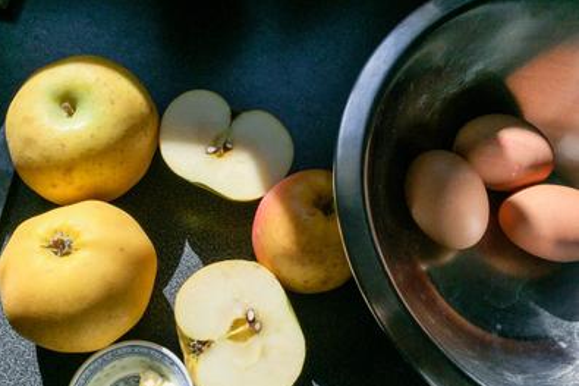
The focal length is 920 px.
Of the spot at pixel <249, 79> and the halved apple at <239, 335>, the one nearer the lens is the halved apple at <239, 335>.
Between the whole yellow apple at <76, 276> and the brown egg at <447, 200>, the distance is 19.2 centimeters.
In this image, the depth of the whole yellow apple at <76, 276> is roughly 46.2 centimeters.
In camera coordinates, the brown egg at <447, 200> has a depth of 47.1 centimeters.
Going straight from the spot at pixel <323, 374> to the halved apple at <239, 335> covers 6.0 centimeters.
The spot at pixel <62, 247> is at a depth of 47.0 centimeters.
